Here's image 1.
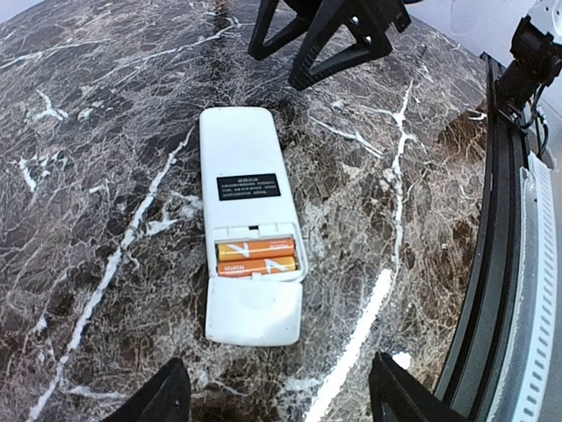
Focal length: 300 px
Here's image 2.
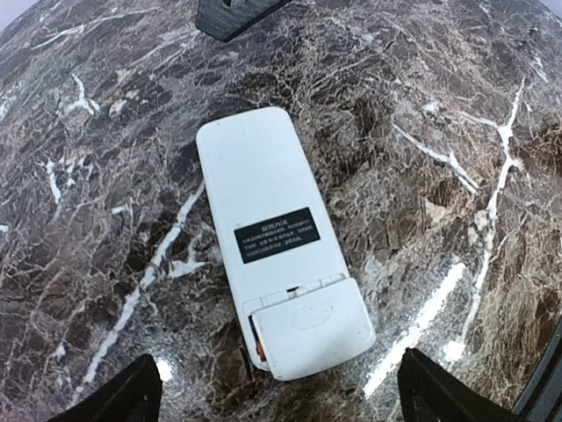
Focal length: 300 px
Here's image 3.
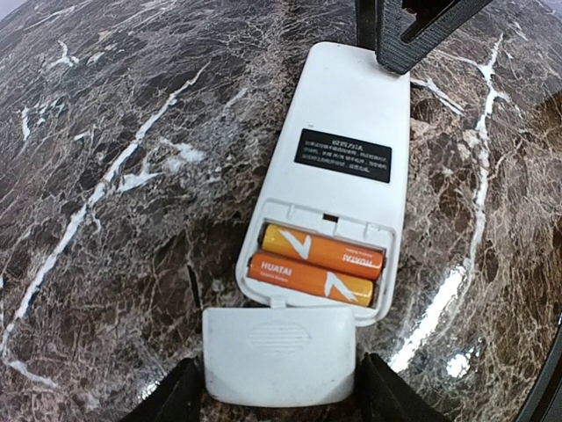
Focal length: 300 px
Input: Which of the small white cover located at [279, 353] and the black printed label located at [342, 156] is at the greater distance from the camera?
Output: black printed label
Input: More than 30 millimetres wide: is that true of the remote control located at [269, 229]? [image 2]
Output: yes
